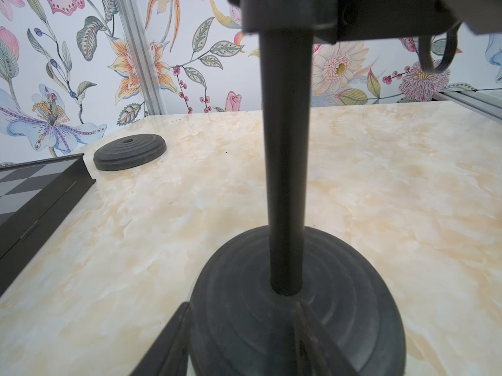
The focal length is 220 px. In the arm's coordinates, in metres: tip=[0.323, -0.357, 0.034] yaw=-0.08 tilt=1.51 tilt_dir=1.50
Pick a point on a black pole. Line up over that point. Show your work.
Black pole: at (285, 45)
Spot straight below the gripper: (247, 329)
Error right in the image ≈ 0.020 m
Error up in the image ≈ 0.012 m
Image right, in the arm's axes = (cos(yaw), sin(yaw)) = (cos(-0.08), sin(-0.08)) = (0.997, -0.080)
Image up, in the arm's axes = (-sin(yaw), cos(yaw)) = (0.080, 0.997)
Move = error right * image right + error up * image up = 0.020 * (0.997, -0.080) + 0.012 * (0.080, 0.997) = (0.021, 0.010) m
Goal = tip + move = (0.323, -0.357) + (0.021, 0.010) = (0.344, -0.347) m
Distance to move = sqrt(0.021^2 + 0.010^2) = 0.023 m
Lined up before moving (within 0.02 m)? 0.023 >= 0.02, so no
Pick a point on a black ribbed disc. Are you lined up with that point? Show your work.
Black ribbed disc: at (132, 151)
Spot straight below the gripper: (247, 329)
Error right in the image ≈ -0.172 m
Error up in the image ≈ 0.261 m
Image right, in the arm's axes = (cos(yaw), sin(yaw)) = (cos(-0.08), sin(-0.08)) = (0.997, -0.080)
Image up, in the arm's axes = (-sin(yaw), cos(yaw)) = (0.080, 0.997)
Move = error right * image right + error up * image up = -0.172 * (0.997, -0.080) + 0.261 * (0.080, 0.997) = (-0.151, 0.274) m
Goal = tip + move = (0.323, -0.357) + (-0.151, 0.274) = (0.172, -0.083) m
Distance to move = sqrt((-0.151)^2 + 0.274^2) = 0.313 m
Lined up (within 0.02 m)? 0.313 >= 0.02, so no
